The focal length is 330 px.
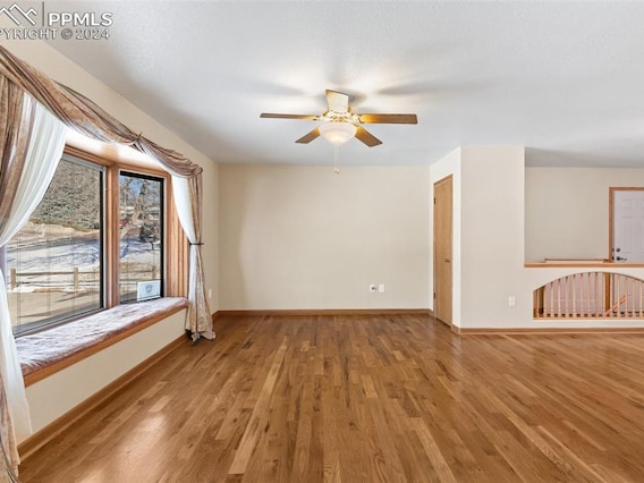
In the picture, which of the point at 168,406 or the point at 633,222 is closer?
the point at 168,406

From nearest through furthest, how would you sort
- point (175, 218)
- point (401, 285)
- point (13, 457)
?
1. point (13, 457)
2. point (175, 218)
3. point (401, 285)

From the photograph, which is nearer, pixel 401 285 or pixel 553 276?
pixel 553 276

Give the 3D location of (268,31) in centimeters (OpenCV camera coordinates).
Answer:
(-31, -121, 189)

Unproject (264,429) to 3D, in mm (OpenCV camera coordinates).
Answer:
(-370, 1225, 2145)

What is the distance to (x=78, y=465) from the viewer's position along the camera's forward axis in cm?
185

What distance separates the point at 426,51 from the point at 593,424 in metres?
2.69

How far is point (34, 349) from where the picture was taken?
2.20 meters

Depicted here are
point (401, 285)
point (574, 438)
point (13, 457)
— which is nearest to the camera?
point (13, 457)

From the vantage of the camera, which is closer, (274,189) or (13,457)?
(13,457)

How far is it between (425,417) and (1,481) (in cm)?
227

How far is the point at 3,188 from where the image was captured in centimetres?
168

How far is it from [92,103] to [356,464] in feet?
9.21

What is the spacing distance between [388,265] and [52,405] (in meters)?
4.39

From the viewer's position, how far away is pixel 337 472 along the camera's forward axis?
1.73 meters

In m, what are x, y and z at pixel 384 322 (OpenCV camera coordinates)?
(0.96, 1.23, 4.93)

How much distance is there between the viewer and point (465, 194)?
429cm

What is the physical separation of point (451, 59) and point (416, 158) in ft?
9.13

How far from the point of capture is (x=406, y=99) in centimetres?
274

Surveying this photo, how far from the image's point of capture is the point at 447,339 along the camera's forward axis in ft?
13.4

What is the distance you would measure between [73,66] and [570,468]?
155 inches

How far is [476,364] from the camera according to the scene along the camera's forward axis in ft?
10.5

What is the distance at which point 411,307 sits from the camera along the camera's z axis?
5.42 m
